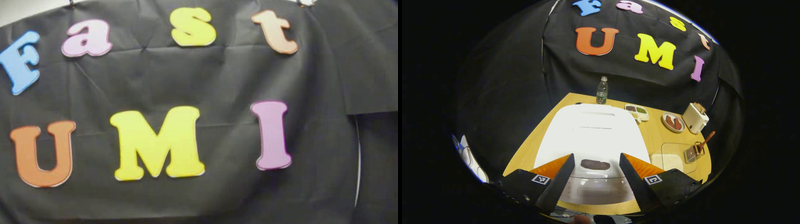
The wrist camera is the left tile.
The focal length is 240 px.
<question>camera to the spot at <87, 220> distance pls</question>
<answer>75 centimetres.</answer>
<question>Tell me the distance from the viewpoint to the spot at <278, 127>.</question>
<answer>94 centimetres.</answer>
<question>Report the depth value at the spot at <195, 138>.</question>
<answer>91 centimetres.</answer>
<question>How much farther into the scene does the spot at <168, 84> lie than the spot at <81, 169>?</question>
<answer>14 centimetres.</answer>
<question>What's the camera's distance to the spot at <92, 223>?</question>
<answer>75 centimetres.</answer>
